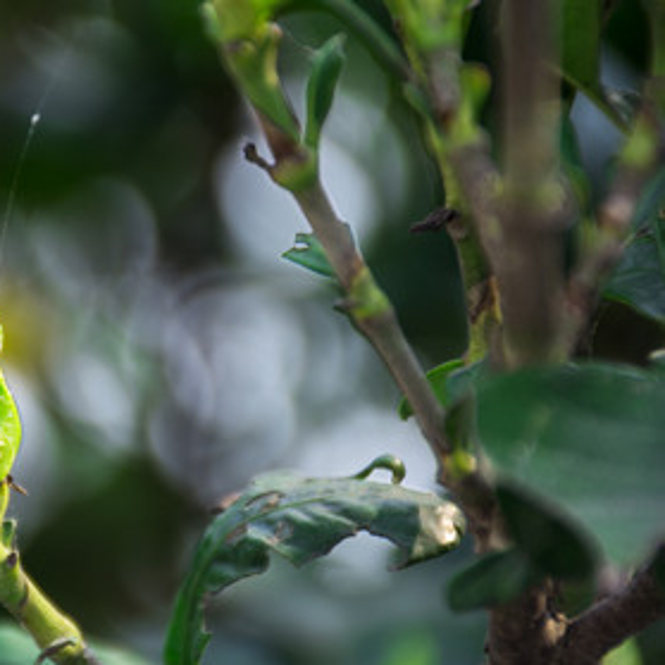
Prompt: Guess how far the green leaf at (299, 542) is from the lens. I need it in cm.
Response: Roughly 33.0 cm from the viewpoint.

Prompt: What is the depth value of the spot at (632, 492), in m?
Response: Close to 0.257 m.

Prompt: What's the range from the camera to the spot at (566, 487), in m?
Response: I'd estimate 0.257 m.

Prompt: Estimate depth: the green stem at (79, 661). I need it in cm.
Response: The camera is 32.4 cm from the green stem at (79, 661).

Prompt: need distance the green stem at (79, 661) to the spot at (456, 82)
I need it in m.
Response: 0.104 m

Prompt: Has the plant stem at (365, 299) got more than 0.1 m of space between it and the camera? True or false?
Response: true

